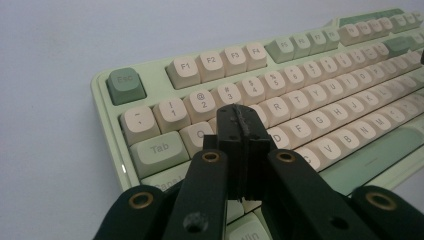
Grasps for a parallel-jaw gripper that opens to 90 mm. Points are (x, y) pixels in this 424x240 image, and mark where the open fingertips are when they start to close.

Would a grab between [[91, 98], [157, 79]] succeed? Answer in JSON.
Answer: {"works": true}

